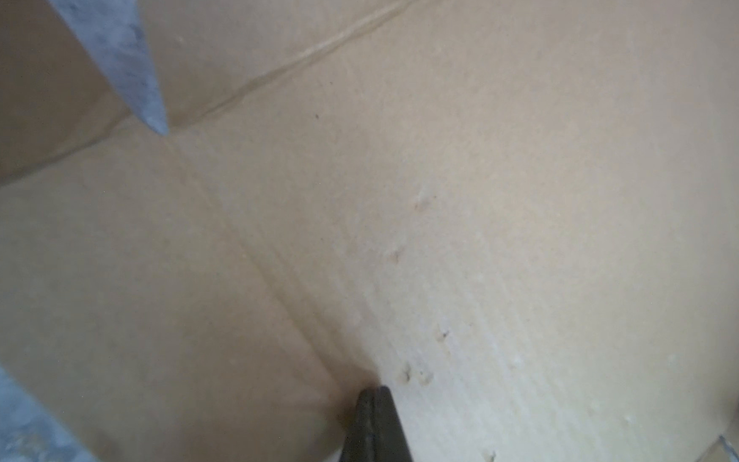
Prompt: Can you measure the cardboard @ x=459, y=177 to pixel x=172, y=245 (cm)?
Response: ~8.9 centimetres

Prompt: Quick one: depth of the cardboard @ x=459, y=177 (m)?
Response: ~0.100 metres

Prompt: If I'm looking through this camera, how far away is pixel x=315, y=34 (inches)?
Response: ~3.3 inches

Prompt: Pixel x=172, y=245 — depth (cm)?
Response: ~7.6 centimetres

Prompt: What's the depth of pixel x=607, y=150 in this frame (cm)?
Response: ~12.0 centimetres

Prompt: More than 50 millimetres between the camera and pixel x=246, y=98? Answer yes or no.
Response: yes

